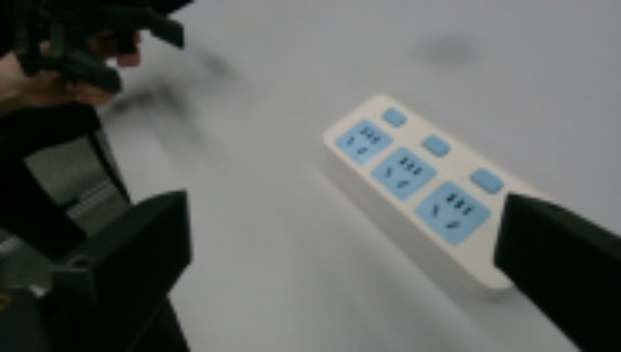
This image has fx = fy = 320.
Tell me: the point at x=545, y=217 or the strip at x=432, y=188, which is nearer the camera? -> the point at x=545, y=217
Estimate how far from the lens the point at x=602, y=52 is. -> 27.4 cm
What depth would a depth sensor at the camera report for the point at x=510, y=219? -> 8.6 cm
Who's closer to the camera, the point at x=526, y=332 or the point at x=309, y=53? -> the point at x=526, y=332
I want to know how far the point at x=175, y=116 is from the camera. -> 37.4 cm
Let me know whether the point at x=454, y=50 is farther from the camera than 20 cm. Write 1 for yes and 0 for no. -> 1
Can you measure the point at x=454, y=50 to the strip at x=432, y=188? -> 18.5 cm
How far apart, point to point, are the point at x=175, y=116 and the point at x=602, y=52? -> 42.6 cm
